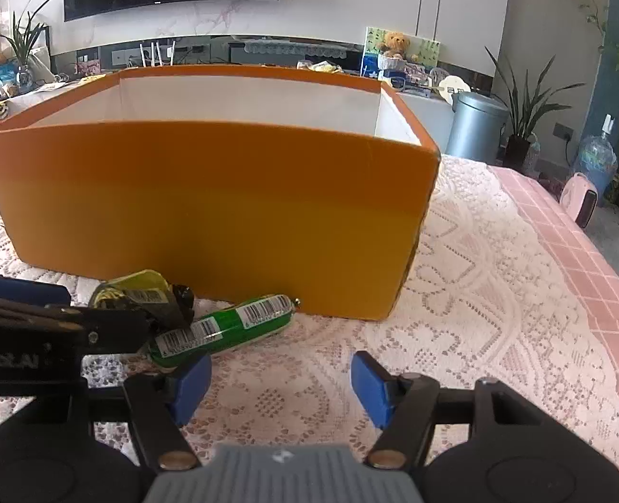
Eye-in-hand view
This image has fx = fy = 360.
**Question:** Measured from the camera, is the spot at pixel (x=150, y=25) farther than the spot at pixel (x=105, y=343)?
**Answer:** Yes.

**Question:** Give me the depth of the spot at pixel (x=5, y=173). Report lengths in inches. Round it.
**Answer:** The depth is 7 inches.

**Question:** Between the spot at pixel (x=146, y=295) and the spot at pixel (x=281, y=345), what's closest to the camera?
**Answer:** The closer one is the spot at pixel (x=146, y=295).

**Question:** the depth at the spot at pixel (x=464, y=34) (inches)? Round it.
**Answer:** Close to 59 inches.

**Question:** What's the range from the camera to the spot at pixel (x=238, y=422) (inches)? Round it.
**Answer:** Somewhere near 6 inches.

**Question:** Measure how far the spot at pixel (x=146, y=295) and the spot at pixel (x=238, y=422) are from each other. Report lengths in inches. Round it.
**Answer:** It comes to 3 inches.

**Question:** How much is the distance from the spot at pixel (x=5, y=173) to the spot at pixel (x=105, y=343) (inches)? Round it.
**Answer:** I'd say 7 inches.

